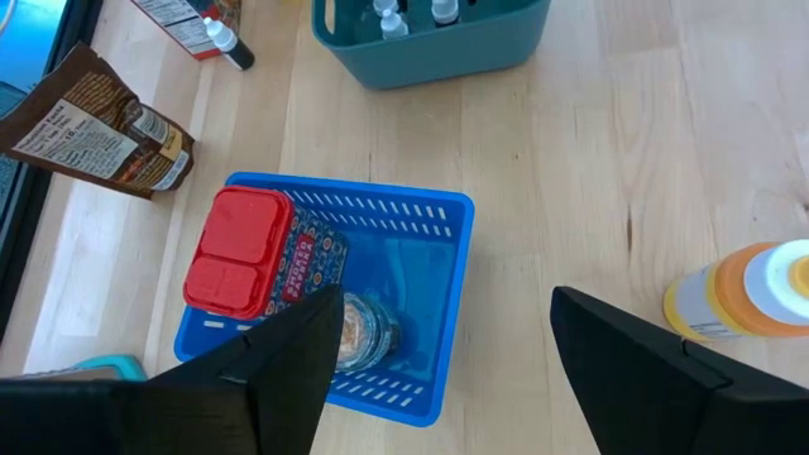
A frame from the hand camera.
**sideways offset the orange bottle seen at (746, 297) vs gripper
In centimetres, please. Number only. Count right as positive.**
+11.2

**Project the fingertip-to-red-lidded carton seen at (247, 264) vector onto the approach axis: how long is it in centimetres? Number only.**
8.6

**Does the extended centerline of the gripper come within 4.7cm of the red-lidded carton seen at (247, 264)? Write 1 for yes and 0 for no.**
0

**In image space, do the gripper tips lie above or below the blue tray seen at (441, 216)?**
below

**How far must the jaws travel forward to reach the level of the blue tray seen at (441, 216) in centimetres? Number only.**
12.2

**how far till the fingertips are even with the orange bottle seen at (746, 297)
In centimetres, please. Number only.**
3.3

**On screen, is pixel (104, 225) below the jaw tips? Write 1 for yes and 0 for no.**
0

